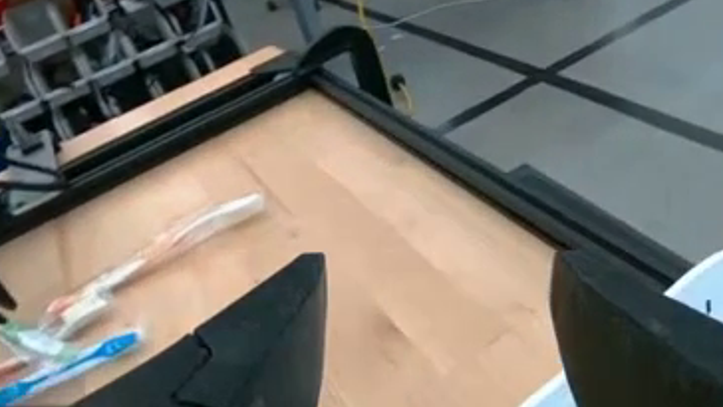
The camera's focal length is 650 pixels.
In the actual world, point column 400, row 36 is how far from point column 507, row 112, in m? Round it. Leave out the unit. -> 1.0
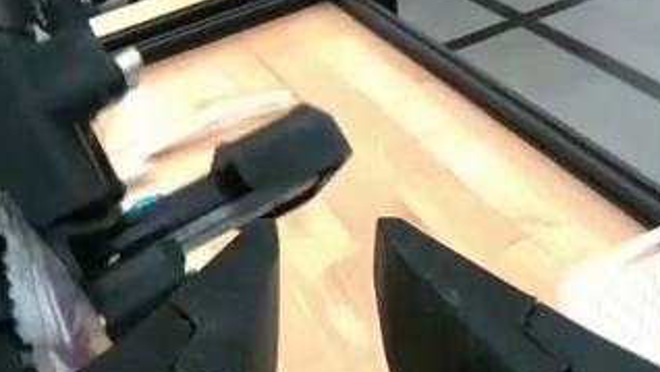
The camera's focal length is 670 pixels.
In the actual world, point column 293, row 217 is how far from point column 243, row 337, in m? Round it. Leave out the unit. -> 0.4
